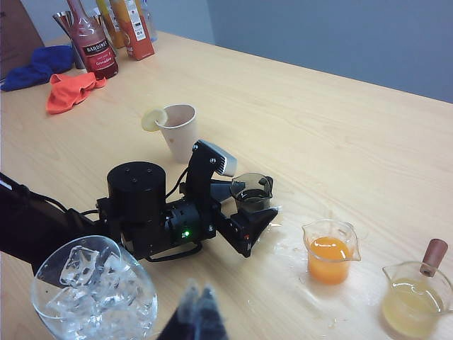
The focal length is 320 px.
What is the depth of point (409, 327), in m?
0.338
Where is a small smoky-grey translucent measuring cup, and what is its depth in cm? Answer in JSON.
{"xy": [251, 190], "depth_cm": 46.8}
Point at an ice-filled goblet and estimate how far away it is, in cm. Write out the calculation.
Pixel: (96, 294)
Opposite edges: (32, 287), (154, 287)
Size in pixels = 154 − 32 = 122 px
Physical size ≈ 8.7 cm
Depth = focal length × physical size ÷ size in pixels = 320 × 8.7 ÷ 122 = 22.8 cm
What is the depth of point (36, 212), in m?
0.286
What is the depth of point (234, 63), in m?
0.899
